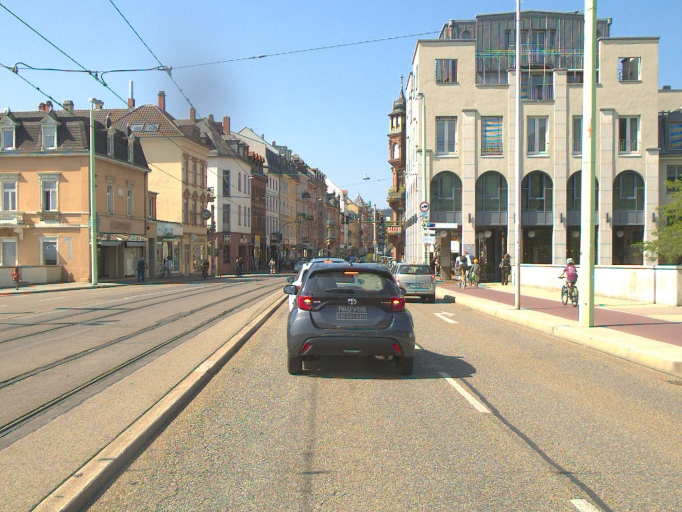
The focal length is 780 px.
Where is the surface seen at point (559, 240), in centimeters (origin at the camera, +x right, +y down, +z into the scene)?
(1375, -94, 4917)

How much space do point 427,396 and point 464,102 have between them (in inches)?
1668

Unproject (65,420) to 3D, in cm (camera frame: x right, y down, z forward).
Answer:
(-249, 141, 708)

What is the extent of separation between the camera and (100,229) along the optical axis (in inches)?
2099

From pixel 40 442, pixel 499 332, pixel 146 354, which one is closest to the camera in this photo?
pixel 40 442

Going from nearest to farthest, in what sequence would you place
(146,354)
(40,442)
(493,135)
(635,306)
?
(40,442) < (146,354) < (635,306) < (493,135)

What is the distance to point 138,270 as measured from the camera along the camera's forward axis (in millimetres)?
55704

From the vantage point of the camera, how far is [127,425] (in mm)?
6751

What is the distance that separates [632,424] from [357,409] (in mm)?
2688

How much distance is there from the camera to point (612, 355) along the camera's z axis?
43.2ft

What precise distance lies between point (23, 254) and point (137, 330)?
128 feet

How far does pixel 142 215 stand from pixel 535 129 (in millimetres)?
30648

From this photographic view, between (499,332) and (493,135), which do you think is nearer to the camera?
(499,332)

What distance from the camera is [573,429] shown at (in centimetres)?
729

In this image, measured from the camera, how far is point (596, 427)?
734cm

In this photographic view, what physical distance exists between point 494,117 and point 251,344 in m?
38.3

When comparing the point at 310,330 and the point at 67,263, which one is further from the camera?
the point at 67,263

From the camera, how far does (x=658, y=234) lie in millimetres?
50099

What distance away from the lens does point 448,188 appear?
164 feet

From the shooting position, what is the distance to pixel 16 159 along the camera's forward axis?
5190 centimetres

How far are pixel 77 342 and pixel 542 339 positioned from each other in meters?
8.98

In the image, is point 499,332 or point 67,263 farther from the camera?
point 67,263

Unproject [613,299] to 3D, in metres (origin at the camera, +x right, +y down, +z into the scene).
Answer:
(8.91, 1.35, 25.64)
